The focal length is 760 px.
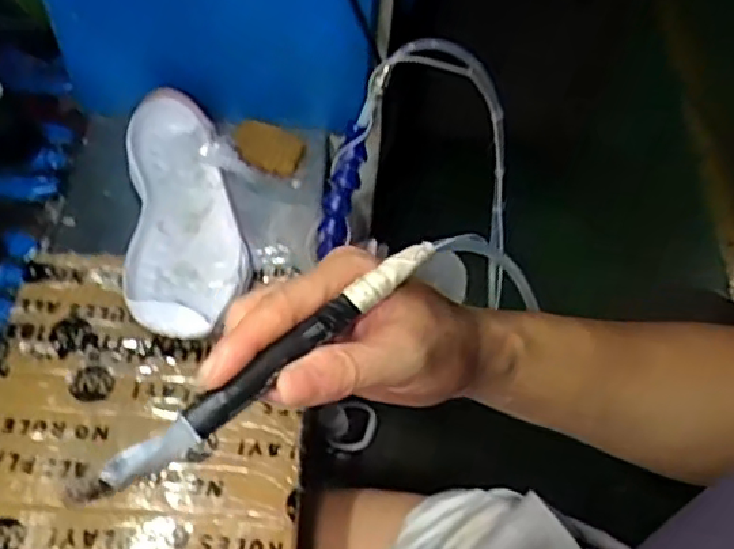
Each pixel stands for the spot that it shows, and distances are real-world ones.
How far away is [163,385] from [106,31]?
12.72 inches

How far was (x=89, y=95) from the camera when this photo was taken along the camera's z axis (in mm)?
741

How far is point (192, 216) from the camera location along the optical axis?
665mm

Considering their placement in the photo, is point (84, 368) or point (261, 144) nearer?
point (84, 368)

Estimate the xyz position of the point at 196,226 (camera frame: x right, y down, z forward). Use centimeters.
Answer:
(-14.8, -4.2, 66.1)

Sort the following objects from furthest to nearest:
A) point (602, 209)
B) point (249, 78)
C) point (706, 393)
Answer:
point (602, 209), point (249, 78), point (706, 393)

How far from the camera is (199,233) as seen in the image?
658 millimetres

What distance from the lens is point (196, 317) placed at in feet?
1.896

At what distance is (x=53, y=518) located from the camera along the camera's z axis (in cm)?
53.6

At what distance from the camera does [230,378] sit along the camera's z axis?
0.988 ft

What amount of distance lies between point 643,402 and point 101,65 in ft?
1.850

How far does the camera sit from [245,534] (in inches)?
21.35

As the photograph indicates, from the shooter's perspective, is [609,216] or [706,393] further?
[609,216]

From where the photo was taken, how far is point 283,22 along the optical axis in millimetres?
665

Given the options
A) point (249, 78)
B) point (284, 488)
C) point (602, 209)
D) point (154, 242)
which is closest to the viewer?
point (284, 488)

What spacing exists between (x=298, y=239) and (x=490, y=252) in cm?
33.3

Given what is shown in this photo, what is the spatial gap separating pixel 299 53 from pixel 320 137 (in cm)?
9.6

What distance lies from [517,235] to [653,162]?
39.7cm

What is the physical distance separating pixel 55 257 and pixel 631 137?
1190 millimetres

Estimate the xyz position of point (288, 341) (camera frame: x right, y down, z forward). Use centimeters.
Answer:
(-3.2, 2.8, 31.5)

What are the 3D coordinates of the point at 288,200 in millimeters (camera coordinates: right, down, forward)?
(-73, -69, 707)

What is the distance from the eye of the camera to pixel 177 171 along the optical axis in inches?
27.17

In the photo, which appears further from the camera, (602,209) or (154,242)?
(602,209)
